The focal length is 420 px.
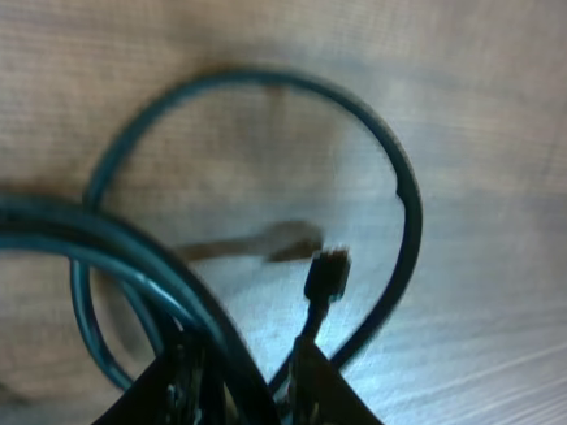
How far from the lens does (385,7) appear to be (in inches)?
6.73

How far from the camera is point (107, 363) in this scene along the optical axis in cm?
14.3

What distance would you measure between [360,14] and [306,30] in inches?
1.03

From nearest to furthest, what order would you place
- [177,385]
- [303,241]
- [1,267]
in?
[177,385] → [1,267] → [303,241]

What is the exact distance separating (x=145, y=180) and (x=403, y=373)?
18.2 centimetres

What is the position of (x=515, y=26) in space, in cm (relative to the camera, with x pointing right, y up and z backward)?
(11.3, 9.1, -21.3)

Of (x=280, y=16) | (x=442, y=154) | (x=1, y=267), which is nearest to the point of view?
(x=1, y=267)

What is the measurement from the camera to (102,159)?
0.13 m

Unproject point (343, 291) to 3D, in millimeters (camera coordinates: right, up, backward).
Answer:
(26, -35, -190)

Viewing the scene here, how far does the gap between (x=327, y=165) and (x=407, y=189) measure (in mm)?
49

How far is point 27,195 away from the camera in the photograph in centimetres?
12.1

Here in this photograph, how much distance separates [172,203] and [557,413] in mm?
379

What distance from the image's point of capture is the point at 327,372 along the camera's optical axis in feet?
0.25

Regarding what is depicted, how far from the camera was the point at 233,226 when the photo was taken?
0.16 meters

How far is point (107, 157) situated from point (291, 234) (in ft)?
0.26

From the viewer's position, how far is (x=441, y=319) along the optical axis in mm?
246

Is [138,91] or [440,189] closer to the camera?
[138,91]

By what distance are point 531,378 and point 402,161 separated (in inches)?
9.02

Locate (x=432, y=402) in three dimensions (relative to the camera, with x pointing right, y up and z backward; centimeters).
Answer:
(8.9, -11.5, -26.3)

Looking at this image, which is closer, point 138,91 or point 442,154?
point 138,91

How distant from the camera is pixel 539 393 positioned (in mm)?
335

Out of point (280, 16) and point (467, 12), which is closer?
point (280, 16)

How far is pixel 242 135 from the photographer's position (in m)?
0.15
